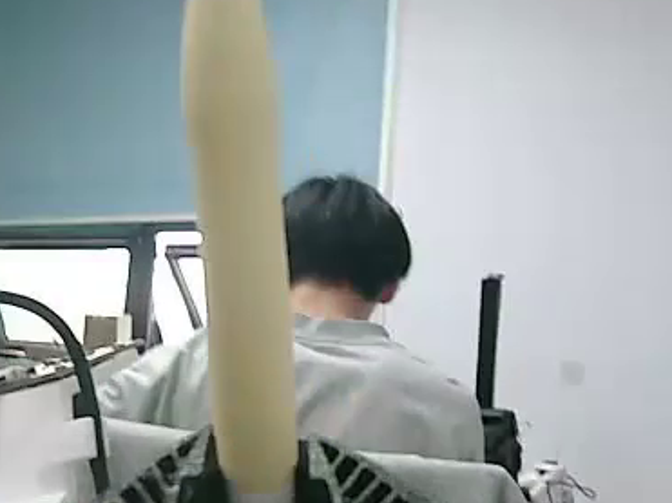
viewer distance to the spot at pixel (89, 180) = 264.2 cm
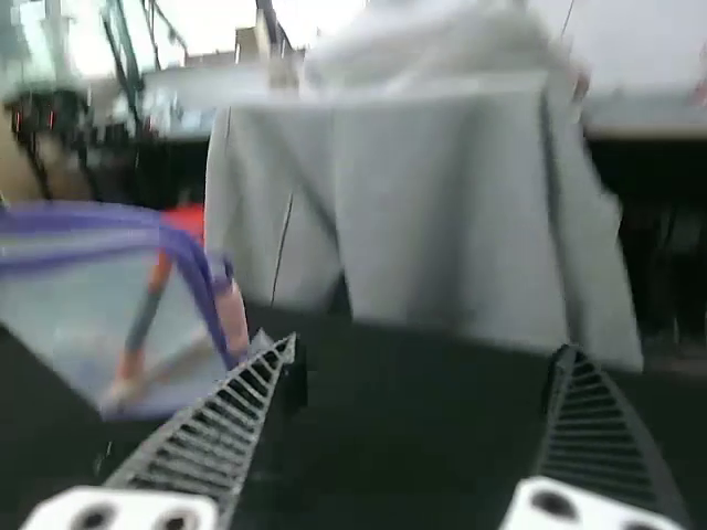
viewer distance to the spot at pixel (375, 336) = 52.1 cm
